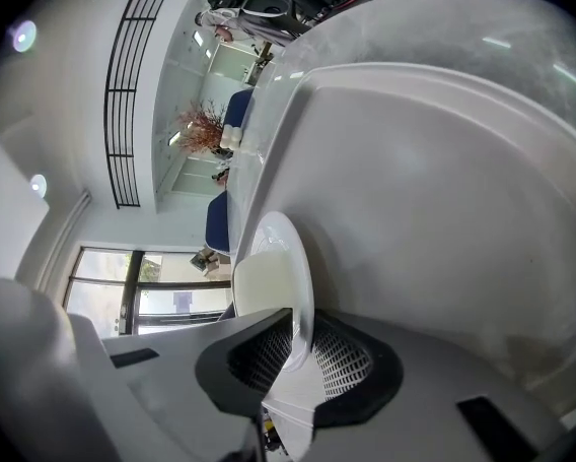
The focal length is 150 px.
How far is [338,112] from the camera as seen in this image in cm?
10.5

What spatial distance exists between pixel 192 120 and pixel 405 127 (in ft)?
2.151

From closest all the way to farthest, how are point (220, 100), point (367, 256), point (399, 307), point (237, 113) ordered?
point (399, 307) → point (367, 256) → point (237, 113) → point (220, 100)

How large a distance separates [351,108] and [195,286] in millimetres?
4060

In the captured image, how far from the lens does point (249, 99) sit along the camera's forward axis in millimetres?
615

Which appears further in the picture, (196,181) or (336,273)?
(196,181)

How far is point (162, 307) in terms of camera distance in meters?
2.593

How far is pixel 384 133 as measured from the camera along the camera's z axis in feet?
0.240

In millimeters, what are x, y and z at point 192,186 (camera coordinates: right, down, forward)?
(-3251, -1510, 4713)

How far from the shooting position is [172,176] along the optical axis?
14.247 feet

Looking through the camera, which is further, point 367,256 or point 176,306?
point 176,306

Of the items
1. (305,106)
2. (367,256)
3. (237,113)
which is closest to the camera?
(367,256)

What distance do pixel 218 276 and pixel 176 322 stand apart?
4.513 feet

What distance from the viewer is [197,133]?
18.95 inches

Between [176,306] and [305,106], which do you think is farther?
[176,306]

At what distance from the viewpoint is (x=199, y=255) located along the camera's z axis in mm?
3199

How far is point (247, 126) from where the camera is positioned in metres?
0.505

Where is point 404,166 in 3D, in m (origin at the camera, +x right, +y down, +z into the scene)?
(0.060, -0.035, 0.065)

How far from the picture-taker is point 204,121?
17.61 inches

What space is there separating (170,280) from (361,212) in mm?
4217

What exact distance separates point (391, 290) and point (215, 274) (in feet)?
12.423

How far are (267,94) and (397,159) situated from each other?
1.464 ft

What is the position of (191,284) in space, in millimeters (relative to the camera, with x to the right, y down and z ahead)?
(-2265, 1232, 3181)
